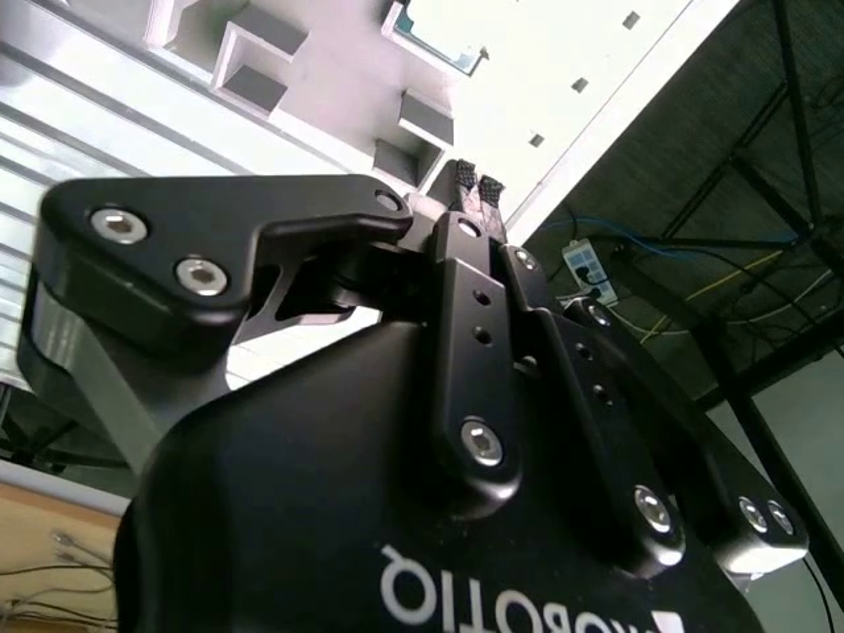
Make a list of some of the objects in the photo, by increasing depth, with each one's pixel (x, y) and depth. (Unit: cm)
1. black metal frame: [739, 391]; 123.1 cm
2. white power strip: [580, 253]; 132.5 cm

